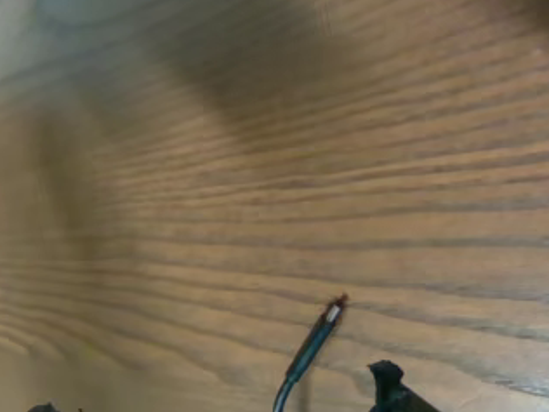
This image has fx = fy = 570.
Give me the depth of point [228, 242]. around 27.4 centimetres
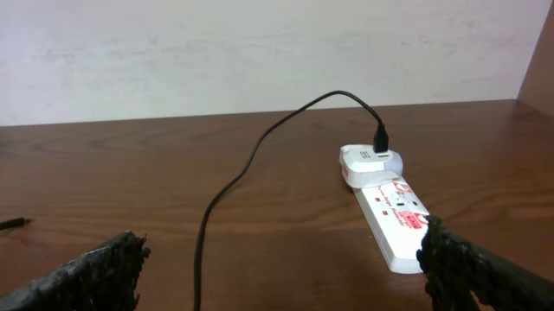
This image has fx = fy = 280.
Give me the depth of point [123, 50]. around 54.9 centimetres
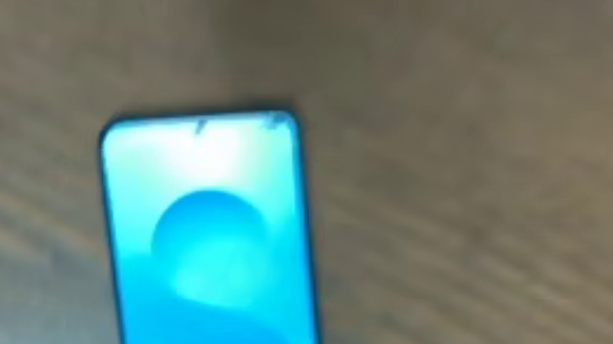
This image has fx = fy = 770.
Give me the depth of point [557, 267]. around 32.4 centimetres
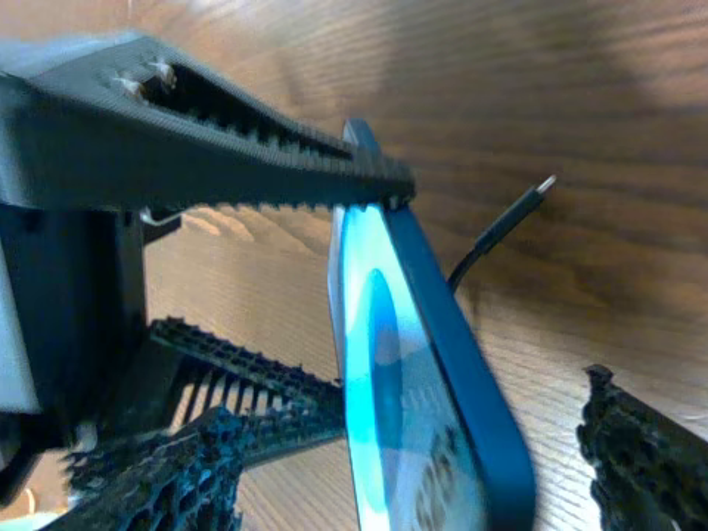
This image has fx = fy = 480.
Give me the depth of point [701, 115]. around 13.0 centimetres
